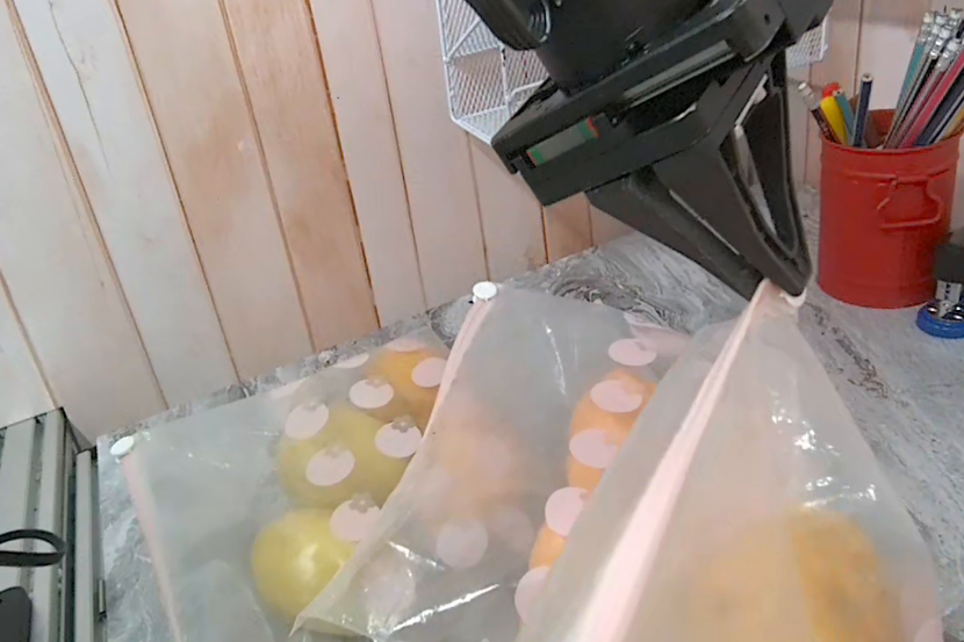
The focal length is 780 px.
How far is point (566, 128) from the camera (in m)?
0.240
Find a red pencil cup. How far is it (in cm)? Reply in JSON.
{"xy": [890, 190], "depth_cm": 55.1}
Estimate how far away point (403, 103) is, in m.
0.698
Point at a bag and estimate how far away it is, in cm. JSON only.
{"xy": [448, 588], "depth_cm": 36.1}
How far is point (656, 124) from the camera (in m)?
0.229
